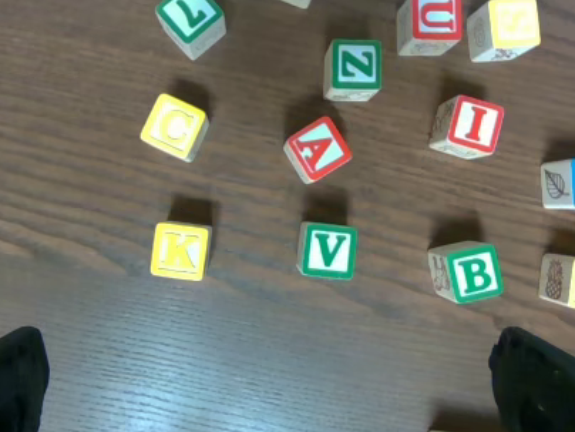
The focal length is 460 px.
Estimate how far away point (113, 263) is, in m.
0.292
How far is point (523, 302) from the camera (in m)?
0.301
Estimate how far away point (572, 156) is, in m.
0.306
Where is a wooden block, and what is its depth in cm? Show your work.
Position in the image: (191, 14)
Opposite edges: (170, 38), (212, 1)
Size in pixels = √((212 − 170)² + (38 − 1)²) = 56 px
True size ≈ 3.2 cm
Depth = focal length × true size / size in pixels = 460 × 3.2 / 56 = 26.3 cm
